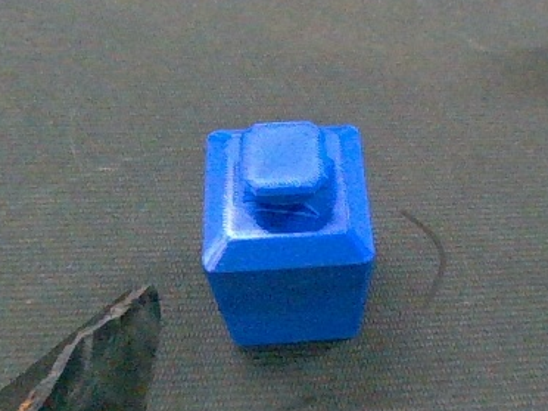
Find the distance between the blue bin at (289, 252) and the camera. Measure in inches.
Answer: Approximately 6.2 in.
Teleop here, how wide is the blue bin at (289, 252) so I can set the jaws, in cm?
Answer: Approximately 4.5 cm.
